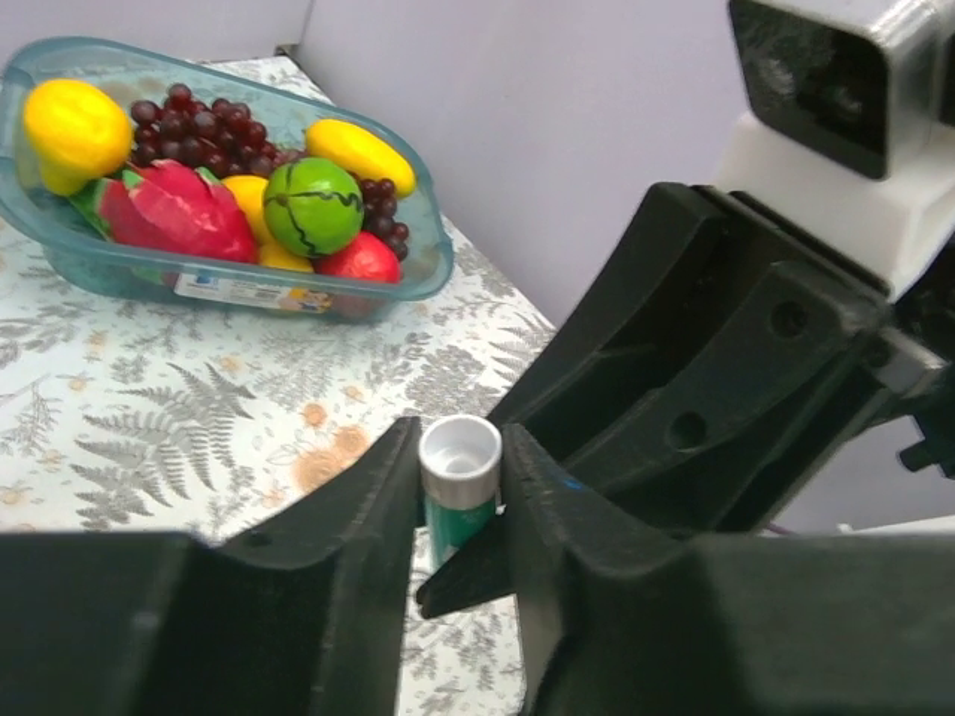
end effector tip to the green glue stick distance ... 1.0 cm
